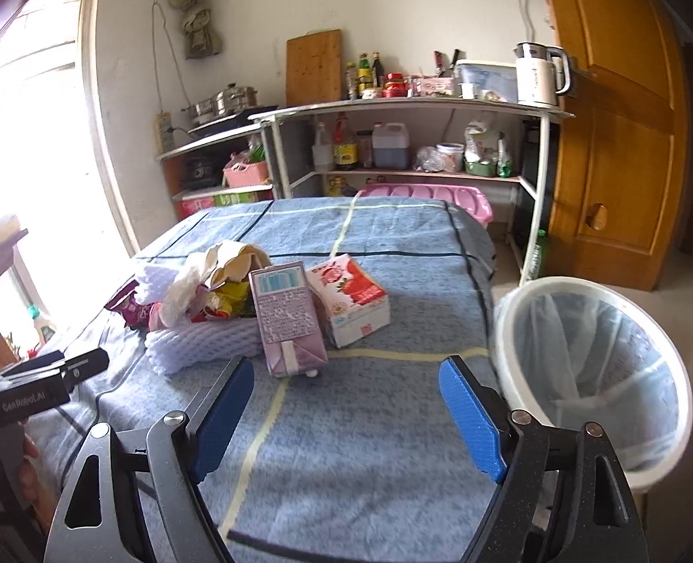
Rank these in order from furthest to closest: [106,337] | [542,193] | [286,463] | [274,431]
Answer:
1. [542,193]
2. [106,337]
3. [274,431]
4. [286,463]

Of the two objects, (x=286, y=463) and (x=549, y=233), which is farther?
(x=549, y=233)

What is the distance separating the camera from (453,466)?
0.433 ft

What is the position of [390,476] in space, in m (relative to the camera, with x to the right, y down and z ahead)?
(0.026, 0.111, 0.134)

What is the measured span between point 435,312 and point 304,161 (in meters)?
1.219

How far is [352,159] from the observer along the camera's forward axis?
1266 mm

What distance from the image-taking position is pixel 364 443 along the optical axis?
15.4 centimetres

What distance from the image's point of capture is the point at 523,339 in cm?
25.2

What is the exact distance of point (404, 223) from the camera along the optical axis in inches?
16.09

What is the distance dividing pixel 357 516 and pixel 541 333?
0.885 feet

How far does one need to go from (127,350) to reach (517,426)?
34.7cm

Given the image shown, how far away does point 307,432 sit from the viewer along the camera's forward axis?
0.542 feet

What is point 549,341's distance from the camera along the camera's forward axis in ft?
0.879

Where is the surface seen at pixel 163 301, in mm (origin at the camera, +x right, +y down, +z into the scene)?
(-166, 17, 220)

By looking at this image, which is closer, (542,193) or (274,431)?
(274,431)

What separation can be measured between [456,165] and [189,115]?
1.482 m

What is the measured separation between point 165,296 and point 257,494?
186 mm

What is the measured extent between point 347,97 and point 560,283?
134.3 cm

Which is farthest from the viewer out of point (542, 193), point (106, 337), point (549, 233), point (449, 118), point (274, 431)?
point (449, 118)

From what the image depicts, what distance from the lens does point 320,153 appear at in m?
1.267

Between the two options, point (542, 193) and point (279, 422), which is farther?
point (542, 193)

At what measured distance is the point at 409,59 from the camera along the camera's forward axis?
102.7 cm

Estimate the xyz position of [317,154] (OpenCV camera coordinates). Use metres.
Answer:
(-0.137, -0.613, 1.269)
